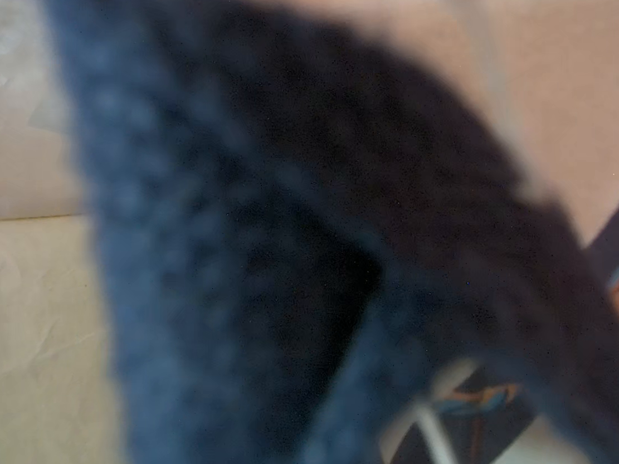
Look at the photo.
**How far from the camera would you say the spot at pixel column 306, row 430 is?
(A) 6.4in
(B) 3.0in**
B

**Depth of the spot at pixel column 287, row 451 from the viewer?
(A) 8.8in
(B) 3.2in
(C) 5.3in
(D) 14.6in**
B

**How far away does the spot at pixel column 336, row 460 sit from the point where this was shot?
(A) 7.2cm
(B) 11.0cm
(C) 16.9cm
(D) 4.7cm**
A

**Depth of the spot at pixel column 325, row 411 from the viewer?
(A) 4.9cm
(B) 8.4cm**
B

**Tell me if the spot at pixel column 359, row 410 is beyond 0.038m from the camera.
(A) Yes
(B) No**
A

